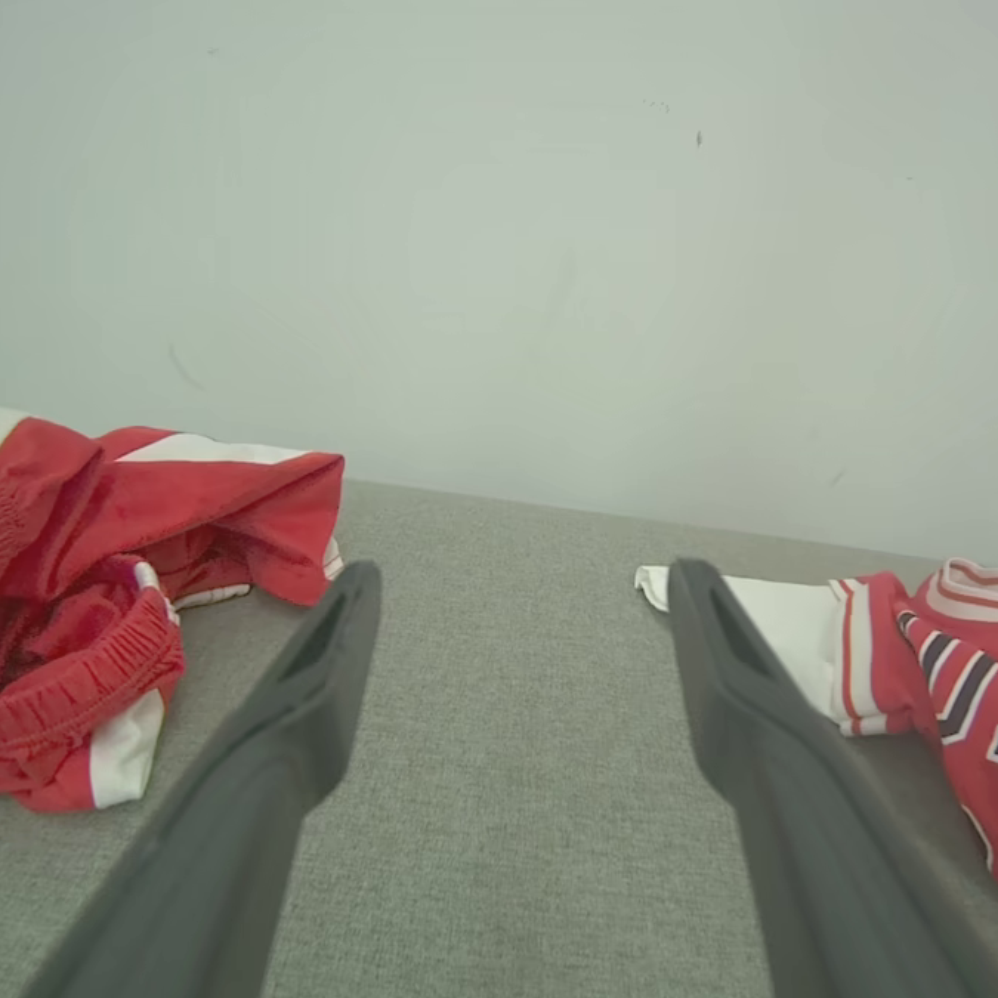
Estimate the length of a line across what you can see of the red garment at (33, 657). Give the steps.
Real span: about 12.3 cm
Opposite edges: (16, 795), (64, 427)
Apparent span = sqrt((64 - 16)^2 + (795 - 427)^2) = 371 px
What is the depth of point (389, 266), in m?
0.559
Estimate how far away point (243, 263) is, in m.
0.562
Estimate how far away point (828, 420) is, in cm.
59.9
